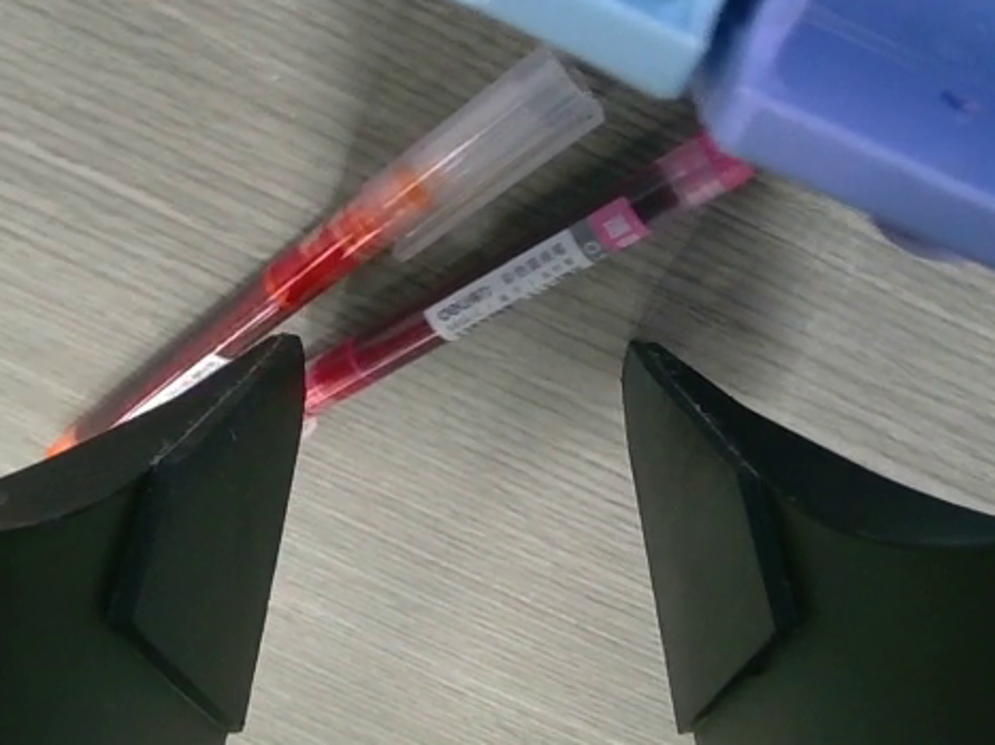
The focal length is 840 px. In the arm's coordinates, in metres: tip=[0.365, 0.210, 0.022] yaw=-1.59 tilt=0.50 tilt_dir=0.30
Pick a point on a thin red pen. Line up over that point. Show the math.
Thin red pen: at (697, 173)
Spot straight below the gripper: (466, 345)
Offset right in the image ≈ 0.037 m
Offset up in the image ≈ 0.036 m
Image right, in the arm's axes = (cos(yaw), sin(yaw)) = (cos(-1.59), sin(-1.59)) = (-0.019, -1.000)
Image up, in the arm's axes = (-sin(yaw), cos(yaw)) = (1.000, -0.019)
Move = offset right · image right + offset up · image up = 0.037 · (-0.019, -1.000) + 0.036 · (1.000, -0.019) = (0.035, -0.038) m
New position = tip + move = (0.365, 0.210) + (0.035, -0.038) = (0.400, 0.172) m
Distance to move = √(0.035² + (-0.038)²) = 0.052 m
Lined up before moving (within 0.02 m)? 0.052 ≥ 0.02, so no
